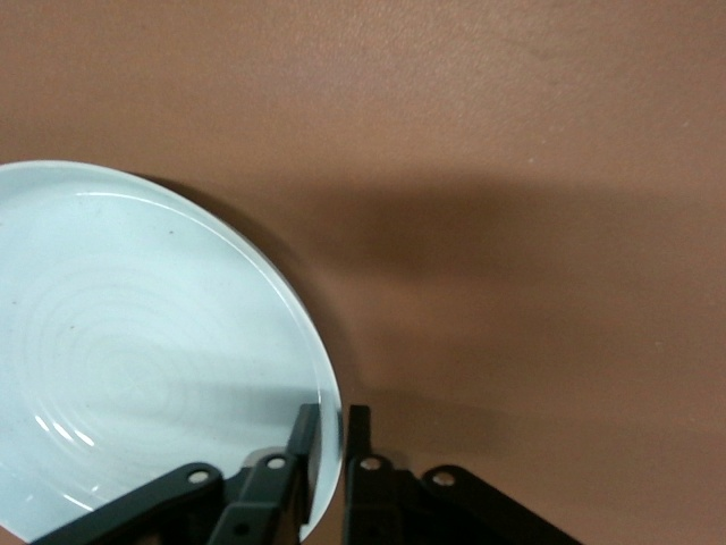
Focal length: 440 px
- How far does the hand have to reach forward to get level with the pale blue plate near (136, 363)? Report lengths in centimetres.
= 2
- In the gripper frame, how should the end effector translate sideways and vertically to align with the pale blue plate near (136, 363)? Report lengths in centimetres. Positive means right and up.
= -8, 2
